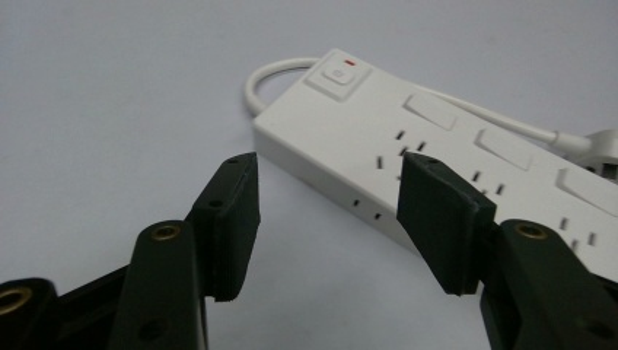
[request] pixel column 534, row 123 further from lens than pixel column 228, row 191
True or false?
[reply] True
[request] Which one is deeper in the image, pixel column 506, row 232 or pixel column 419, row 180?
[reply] The farther one is pixel column 419, row 180.
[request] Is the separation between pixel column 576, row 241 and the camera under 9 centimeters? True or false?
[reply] False
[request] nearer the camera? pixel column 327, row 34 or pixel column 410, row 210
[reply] Closer: pixel column 410, row 210
